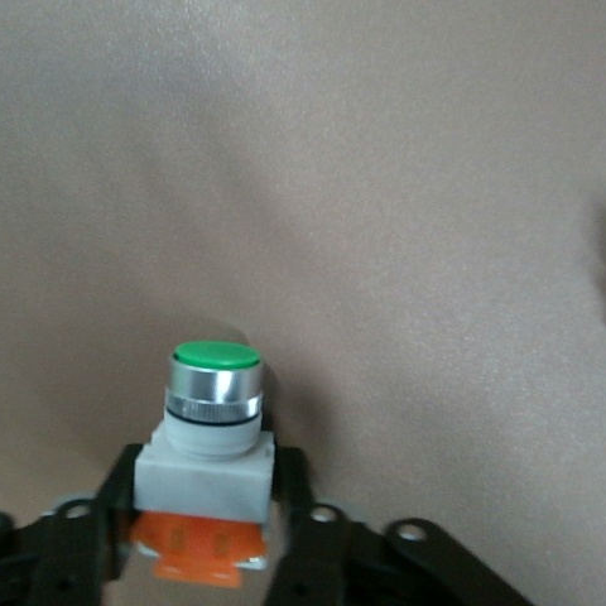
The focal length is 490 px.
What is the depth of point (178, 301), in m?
0.15
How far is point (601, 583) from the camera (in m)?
0.15
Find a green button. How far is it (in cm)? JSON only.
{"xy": [202, 354], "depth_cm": 12.9}
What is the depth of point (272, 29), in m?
0.14
